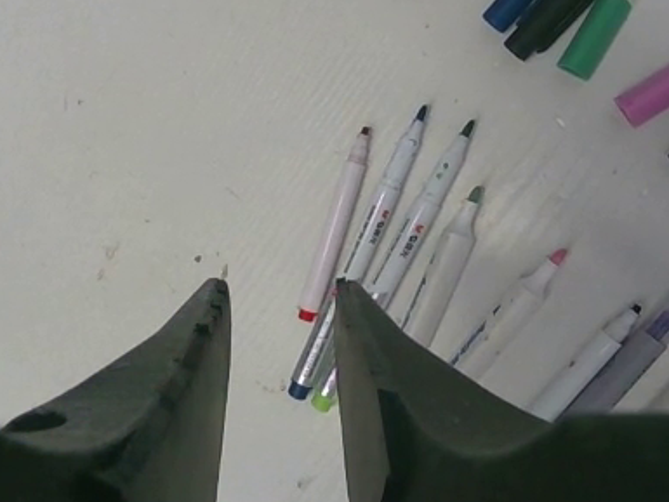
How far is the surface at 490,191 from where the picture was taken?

26.9 centimetres from the camera.

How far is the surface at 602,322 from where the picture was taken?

25.6 centimetres from the camera.

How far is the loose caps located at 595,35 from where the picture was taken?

24.4 centimetres from the camera.

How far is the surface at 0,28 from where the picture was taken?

36.7 centimetres from the camera.

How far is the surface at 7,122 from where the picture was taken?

36.6 centimetres from the camera.

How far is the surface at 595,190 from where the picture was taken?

25.5 centimetres from the camera.

